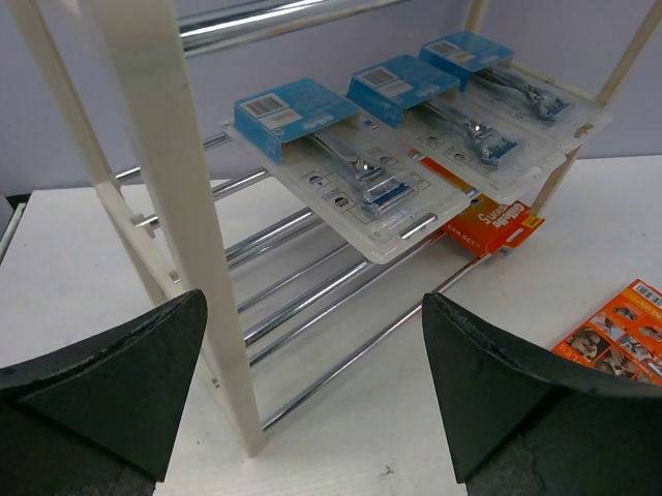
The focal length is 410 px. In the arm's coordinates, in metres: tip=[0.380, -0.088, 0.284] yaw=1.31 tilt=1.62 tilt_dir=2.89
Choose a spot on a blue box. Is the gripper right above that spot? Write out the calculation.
Blue box: pixel (279, 116)
Going straight down, the gripper lands at: (304, 481)
Offset right in the image ≈ -0.036 m
Offset up in the image ≈ 0.207 m
Image right, in the arm's axes = (cos(yaw), sin(yaw)) = (cos(1.31), sin(1.31)) = (0.258, 0.966)
Image up, in the arm's axes = (-sin(yaw), cos(yaw)) = (-0.966, 0.258)
Move = offset right · image right + offset up · image up = -0.036 · (0.258, 0.966) + 0.207 · (-0.966, 0.258) = (-0.209, 0.019) m
New position = tip + move = (0.380, -0.088) + (-0.209, 0.019) = (0.171, -0.069) m
Distance to move = √((-0.209)² + 0.019²) = 0.210 m
Lined up (within 0.02 m)? 0.210 ≥ 0.02, so no
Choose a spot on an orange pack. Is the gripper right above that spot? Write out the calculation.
Orange pack: pixel (619, 341)
Going straight down, the gripper lands at: (304, 481)
Offset right in the image ≈ 0.324 m
Offset up in the image ≈ 0.135 m
Image right, in the arm's axes = (cos(yaw), sin(yaw)) = (cos(1.31), sin(1.31)) = (0.258, 0.966)
Image up, in the arm's axes = (-sin(yaw), cos(yaw)) = (-0.966, 0.258)
Move = offset right · image right + offset up · image up = 0.324 · (0.258, 0.966) + 0.135 · (-0.966, 0.258) = (-0.047, 0.348) m
New position = tip + move = (0.380, -0.088) + (-0.047, 0.348) = (0.333, 0.260) m
Distance to move = √((-0.047)² + 0.348²) = 0.351 m
Lined up (within 0.02 m)? 0.351 ≥ 0.02, so no
